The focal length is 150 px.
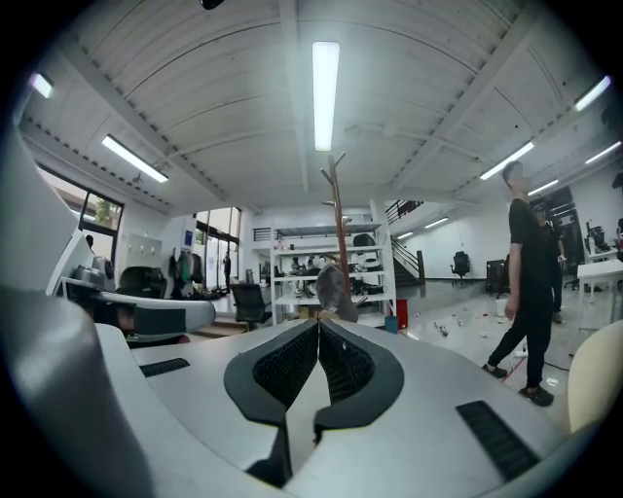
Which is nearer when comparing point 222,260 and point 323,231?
point 323,231

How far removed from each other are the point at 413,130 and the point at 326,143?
130.5 centimetres

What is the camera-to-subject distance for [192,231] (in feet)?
12.889

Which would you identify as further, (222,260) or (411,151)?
(222,260)

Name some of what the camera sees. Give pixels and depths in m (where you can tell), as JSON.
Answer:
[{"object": "rack", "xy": [293, 267]}, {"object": "cap", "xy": [331, 291], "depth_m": 0.564}, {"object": "stand", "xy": [340, 229], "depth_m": 0.644}]

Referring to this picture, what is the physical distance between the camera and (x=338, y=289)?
0.558m

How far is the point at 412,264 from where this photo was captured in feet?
16.838

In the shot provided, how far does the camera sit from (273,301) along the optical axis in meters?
2.136

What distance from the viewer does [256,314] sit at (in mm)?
1925

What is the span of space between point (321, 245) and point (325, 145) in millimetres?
7087

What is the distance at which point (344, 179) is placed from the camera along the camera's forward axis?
279.1cm

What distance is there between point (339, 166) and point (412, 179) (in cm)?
167.0

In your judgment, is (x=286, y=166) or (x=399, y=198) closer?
(x=286, y=166)

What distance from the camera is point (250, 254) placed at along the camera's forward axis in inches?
292.10

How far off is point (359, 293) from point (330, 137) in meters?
2.329

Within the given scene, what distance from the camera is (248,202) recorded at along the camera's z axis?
2.958 metres

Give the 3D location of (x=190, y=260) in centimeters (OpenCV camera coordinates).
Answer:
(-348.7, 36.3, 340.2)

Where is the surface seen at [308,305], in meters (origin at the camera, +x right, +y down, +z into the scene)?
(-0.105, 0.951, 2.283)
